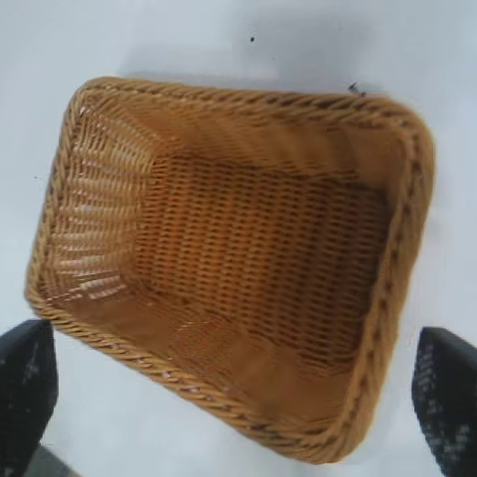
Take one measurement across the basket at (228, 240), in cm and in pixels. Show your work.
Real size ≈ 18.5 cm
Edges: (190, 399), (263, 91)
Size in the image = √((263 - 190)² + (399 - 91)²) = 317 px
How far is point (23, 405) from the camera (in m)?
0.104
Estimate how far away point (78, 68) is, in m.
0.521
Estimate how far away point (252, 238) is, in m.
0.380
